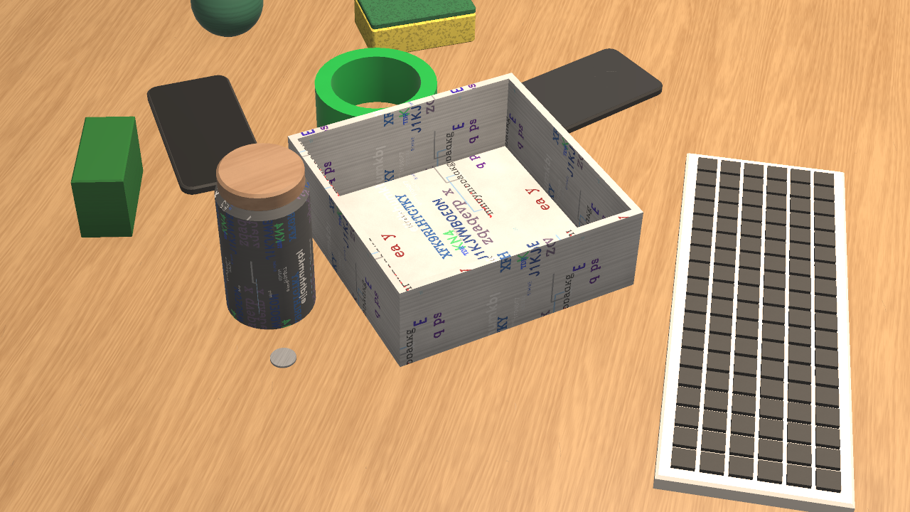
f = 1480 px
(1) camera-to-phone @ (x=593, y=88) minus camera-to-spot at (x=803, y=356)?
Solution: 10.2 inches
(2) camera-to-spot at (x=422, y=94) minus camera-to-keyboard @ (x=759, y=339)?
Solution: 6.4 inches
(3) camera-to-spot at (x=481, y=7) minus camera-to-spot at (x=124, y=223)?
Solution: 10.8 inches
